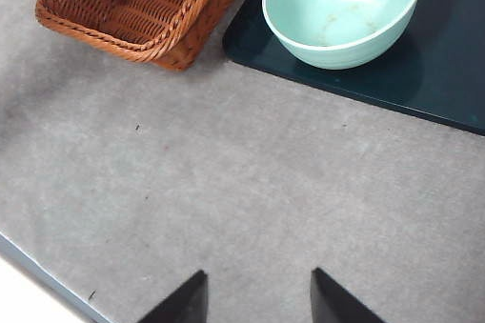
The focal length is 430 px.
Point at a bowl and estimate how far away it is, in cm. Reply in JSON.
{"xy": [337, 10], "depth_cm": 38.4}
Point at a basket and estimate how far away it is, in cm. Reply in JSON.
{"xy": [157, 17], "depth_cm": 45.8}
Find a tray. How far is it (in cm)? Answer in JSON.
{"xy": [466, 68], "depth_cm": 33.0}
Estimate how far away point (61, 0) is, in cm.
45.2
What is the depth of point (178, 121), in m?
0.40
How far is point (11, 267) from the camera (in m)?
0.40
